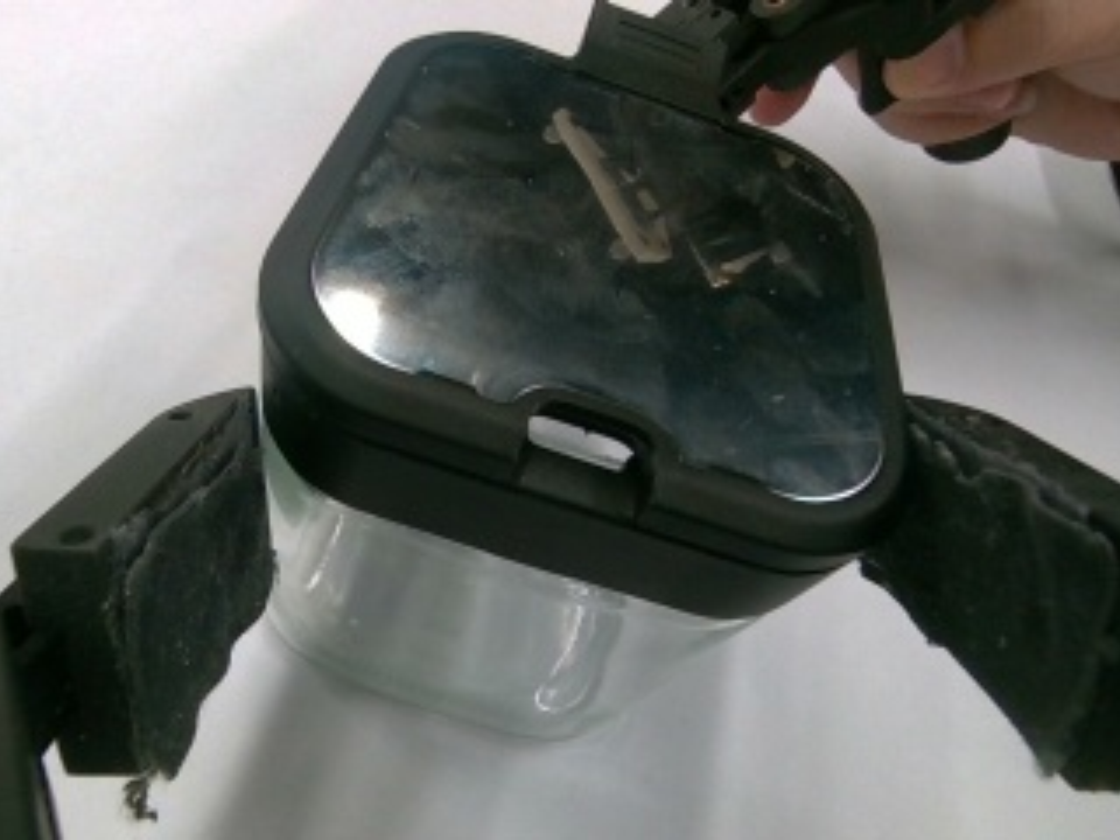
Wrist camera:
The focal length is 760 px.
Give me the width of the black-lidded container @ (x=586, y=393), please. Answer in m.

0.067 m.

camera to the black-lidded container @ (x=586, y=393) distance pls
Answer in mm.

80 mm.

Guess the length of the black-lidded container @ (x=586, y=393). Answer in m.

0.109 m.

